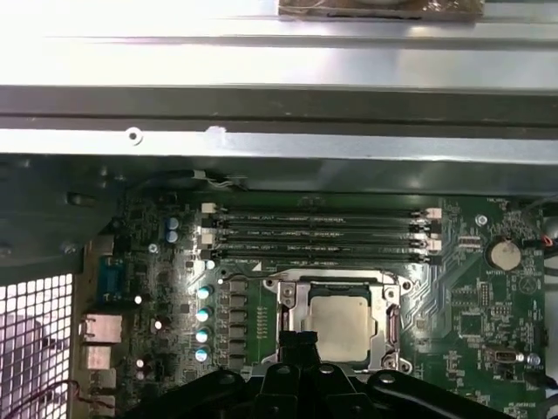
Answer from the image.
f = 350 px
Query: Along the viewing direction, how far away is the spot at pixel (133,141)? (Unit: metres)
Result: 0.095 metres, roughly.
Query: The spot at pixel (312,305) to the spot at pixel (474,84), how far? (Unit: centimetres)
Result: Somewhere around 21.2 centimetres.
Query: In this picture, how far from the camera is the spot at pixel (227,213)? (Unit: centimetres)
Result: Roughly 24.0 centimetres.
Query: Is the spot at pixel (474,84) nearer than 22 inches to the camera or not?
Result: yes
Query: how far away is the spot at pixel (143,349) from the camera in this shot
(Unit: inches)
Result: About 9.4 inches.
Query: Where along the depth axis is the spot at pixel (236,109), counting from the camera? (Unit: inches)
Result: 3.7 inches or so.
